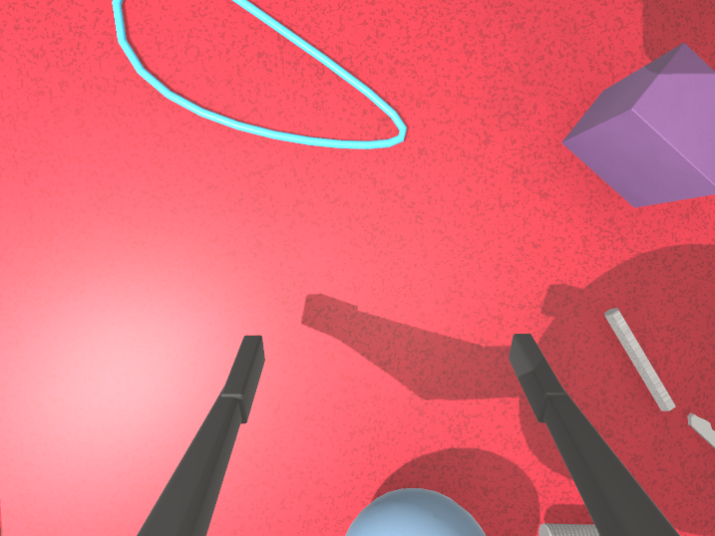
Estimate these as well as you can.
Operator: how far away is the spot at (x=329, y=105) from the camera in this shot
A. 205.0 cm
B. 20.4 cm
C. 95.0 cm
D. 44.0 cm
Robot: B.
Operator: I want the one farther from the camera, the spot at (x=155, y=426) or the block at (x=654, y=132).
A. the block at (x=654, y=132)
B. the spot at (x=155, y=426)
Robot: B.
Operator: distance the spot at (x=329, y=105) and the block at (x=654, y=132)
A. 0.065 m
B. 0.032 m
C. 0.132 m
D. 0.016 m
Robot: C.
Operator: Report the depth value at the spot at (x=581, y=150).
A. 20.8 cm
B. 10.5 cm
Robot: A.
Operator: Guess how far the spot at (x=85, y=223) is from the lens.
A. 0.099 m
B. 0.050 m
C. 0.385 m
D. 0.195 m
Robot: D.
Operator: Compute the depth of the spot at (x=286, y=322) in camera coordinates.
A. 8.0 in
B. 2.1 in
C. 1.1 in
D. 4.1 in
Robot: A.
